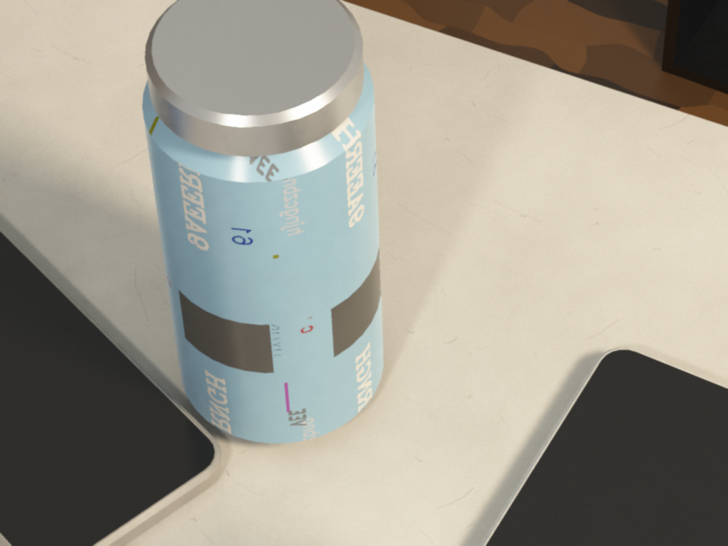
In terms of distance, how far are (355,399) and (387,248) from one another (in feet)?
0.241

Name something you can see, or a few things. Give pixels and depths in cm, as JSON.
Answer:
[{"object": "jar", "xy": [267, 211], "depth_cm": 60.7}]

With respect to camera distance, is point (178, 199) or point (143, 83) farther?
point (143, 83)

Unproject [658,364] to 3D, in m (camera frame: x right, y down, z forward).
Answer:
(0.089, 0.028, 0.697)

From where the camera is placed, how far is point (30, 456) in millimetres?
681

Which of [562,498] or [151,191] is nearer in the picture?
[562,498]

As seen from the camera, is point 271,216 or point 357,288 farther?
point 357,288

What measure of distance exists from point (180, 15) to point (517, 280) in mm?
170

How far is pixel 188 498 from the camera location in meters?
0.676

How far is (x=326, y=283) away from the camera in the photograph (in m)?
0.636

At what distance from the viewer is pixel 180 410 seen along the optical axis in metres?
0.691

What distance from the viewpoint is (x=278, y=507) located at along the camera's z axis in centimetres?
67.7

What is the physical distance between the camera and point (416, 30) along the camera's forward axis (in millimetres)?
807

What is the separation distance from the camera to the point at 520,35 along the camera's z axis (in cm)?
217.5

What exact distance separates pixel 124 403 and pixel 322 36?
0.486 feet

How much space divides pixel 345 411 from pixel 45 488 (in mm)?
91

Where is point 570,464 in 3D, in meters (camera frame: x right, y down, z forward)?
(0.060, 0.056, 0.674)

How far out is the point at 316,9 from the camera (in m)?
0.611
